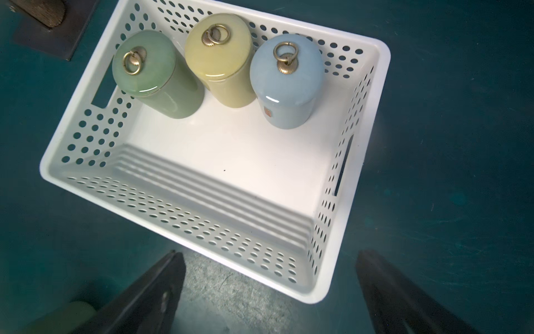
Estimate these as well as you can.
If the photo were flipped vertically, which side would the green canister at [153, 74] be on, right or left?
left
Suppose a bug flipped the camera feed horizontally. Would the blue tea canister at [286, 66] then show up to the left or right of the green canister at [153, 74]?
left
